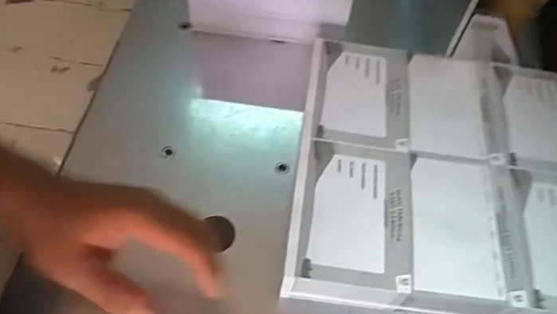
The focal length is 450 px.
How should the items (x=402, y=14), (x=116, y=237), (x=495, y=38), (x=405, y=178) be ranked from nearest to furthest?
(x=116, y=237) < (x=405, y=178) < (x=495, y=38) < (x=402, y=14)

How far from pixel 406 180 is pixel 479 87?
0.18 metres

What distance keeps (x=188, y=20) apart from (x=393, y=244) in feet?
1.36

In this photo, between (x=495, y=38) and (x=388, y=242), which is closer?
(x=388, y=242)

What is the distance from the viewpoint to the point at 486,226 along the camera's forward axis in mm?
442

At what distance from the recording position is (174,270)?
53.1 centimetres

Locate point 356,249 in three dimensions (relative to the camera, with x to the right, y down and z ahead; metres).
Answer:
(0.074, 0.087, 0.423)

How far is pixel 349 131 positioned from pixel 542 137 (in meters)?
0.23

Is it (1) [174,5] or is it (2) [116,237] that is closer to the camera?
(2) [116,237]

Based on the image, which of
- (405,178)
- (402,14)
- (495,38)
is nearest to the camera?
(405,178)

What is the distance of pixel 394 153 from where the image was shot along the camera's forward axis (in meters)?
0.48

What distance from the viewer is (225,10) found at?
0.60 m

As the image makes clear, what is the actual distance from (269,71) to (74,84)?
1259mm

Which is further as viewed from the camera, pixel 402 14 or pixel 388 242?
pixel 402 14

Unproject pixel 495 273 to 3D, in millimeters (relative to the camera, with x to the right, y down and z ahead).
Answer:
(206, 111, 417)

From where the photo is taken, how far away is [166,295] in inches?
20.82

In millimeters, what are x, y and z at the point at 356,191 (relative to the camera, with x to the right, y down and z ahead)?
(81, 35, 460)

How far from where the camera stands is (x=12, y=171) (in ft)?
1.08

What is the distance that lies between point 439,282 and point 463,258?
0.04m

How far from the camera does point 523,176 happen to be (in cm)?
47.7

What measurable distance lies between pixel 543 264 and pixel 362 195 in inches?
7.33

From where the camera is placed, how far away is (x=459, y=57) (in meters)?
0.56

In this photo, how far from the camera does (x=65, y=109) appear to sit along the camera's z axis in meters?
1.71
